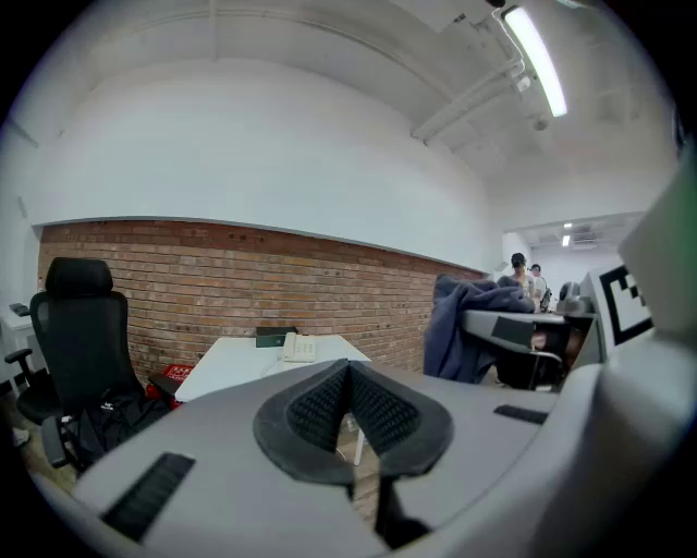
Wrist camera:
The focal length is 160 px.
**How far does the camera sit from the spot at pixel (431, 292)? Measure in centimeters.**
Roughly 166.7 cm.

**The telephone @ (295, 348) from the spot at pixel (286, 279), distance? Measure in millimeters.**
Roughly 458 mm.

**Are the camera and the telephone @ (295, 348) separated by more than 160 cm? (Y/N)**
N.

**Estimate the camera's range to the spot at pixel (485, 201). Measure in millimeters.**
Roughly 2241 mm.

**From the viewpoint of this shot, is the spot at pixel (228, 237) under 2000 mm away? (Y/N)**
Y.

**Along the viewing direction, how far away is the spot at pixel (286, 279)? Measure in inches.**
Roughly 40.9 in.

